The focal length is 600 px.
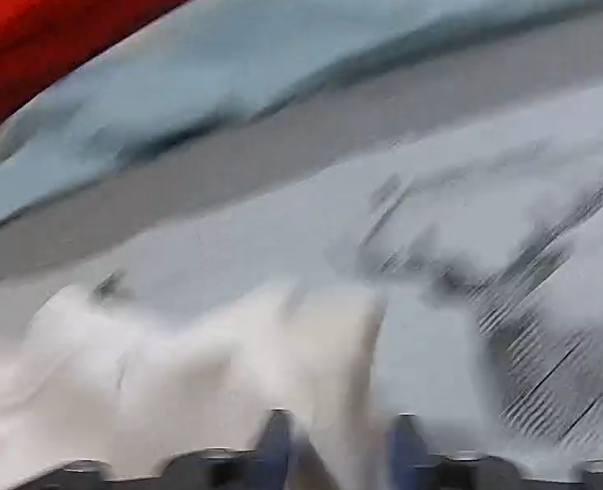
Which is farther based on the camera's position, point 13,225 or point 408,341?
point 13,225

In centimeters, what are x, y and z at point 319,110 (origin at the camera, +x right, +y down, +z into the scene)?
(1.7, -13.4, 60.3)

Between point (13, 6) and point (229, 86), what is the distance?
0.34m

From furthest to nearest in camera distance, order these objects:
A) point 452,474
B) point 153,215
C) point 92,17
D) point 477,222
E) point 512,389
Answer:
point 92,17, point 153,215, point 477,222, point 512,389, point 452,474

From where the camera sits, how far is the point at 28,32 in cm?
72.0

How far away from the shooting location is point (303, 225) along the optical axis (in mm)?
454

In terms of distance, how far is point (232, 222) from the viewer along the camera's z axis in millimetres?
501

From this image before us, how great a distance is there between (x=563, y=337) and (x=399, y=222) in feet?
0.51

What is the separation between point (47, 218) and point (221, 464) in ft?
2.21

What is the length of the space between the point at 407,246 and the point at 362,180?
9.8 cm

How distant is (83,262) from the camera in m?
0.56

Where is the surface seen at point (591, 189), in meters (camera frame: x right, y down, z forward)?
(0.181, -0.037, 0.354)

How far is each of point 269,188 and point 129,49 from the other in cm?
32.9

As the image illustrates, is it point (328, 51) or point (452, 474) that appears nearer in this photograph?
point (452, 474)

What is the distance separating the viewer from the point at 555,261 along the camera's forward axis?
32.2cm

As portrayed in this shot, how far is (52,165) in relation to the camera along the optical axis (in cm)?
75.9

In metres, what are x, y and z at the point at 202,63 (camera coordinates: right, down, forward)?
(-0.116, -0.210, 0.687)

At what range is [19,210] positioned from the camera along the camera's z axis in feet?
2.47

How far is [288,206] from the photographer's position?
484mm

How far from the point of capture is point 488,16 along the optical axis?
22.81 inches

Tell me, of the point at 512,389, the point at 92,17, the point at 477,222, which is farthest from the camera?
the point at 92,17

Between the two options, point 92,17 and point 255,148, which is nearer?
point 255,148

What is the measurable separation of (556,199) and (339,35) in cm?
34.2
